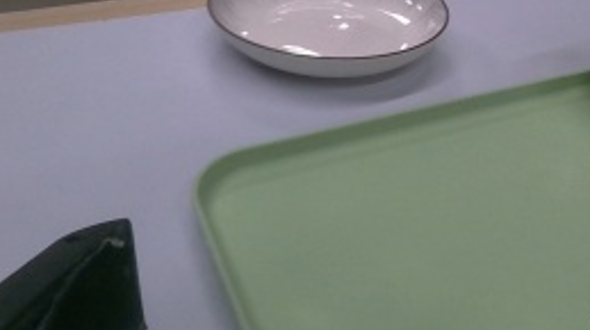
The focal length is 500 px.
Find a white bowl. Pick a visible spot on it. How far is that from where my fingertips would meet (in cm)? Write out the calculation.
Where the fingertips would meet: at (361, 237), depth ≈ 11.4 cm
White bowl: at (324, 17), depth ≈ 41.1 cm
Ahead = object depth - fingertip depth = 41.1 - 11.4 = 29.7 cm
Right of the fingertips ≈ -0.5 cm
Down from the fingertips ≈ -16.4 cm
Distance = sqrt(ahead^2 + right^2 + down^2) = sqrt(29.7^2 + (-0.5)^2 + (-16.4)^2) = 33.9 cm
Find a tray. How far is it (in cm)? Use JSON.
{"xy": [408, 228], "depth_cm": 24.4}
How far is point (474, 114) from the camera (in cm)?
31.8
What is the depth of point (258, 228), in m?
0.239
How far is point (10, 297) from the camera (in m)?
0.063
